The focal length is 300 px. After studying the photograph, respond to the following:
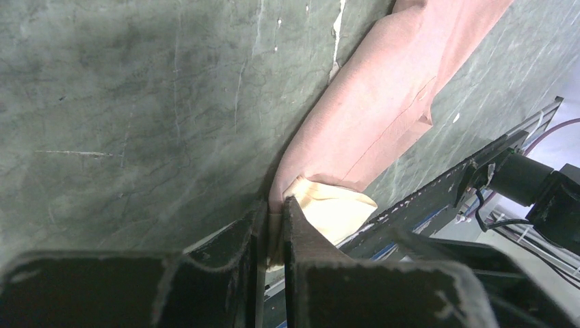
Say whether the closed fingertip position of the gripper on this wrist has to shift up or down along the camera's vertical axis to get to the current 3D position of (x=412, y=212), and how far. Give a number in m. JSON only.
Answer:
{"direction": "down", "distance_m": 0.033}

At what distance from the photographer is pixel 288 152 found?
14.4 cm

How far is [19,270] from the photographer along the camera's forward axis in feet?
0.109

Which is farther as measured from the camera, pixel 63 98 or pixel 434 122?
pixel 434 122

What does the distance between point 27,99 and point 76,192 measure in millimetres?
31

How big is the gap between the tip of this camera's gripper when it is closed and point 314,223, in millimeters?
27

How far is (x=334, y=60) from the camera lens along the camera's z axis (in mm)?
135

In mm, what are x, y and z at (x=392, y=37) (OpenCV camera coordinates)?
(51, -63, 145)

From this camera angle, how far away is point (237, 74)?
0.108 meters

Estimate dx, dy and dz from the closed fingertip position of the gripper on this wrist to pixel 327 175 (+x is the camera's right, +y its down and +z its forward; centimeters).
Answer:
(2.8, -1.2, 2.1)

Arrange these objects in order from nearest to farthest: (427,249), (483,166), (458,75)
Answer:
(427,249) < (458,75) < (483,166)

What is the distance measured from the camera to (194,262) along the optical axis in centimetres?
4.0

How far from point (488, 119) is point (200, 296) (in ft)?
1.247

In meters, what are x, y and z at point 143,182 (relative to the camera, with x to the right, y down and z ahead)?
(-0.052, 0.006, 0.105)

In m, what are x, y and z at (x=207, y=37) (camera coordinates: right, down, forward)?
(-0.026, -0.041, 0.095)

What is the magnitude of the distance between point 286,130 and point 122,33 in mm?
76

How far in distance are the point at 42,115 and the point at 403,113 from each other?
0.588ft

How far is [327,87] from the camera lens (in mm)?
141

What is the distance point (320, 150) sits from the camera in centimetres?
15.4

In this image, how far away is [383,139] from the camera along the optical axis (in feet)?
0.627

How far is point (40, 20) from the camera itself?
2.71 inches

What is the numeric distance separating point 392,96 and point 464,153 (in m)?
0.217

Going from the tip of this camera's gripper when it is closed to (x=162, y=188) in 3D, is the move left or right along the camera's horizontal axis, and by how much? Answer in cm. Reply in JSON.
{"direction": "left", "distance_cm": 4.2}

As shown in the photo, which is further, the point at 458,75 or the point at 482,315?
the point at 458,75

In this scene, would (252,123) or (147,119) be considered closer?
(147,119)

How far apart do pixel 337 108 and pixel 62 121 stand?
0.110m

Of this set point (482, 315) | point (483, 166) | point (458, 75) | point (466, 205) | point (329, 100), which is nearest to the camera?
point (482, 315)
